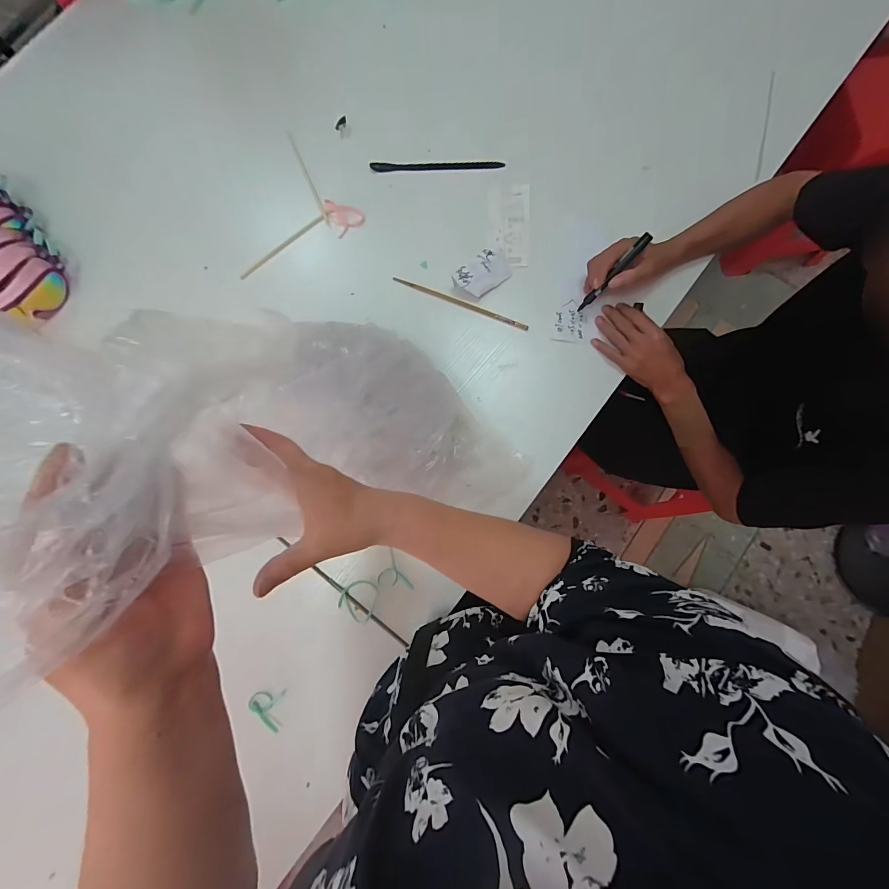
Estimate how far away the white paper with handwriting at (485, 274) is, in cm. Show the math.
Edges: (458, 290), (505, 256)
True size ≈ 9.2 cm
Apparent size = √((505 − 458)² + (290 − 256)²) = 58 px
Focal length ≈ 380 px
Distance = focal length × true size / apparent size = 380 × 9.2 / 58 = 60.3 cm
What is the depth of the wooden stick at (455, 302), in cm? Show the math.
Edges: (393, 278), (528, 328)
True size ≈ 22.9 cm
Apparent size = √((528 − 393)² + (328 − 278)²) = 144 px
Distance = focal length × true size / apparent size = 380 × 22.9 / 144 = 60.4 cm
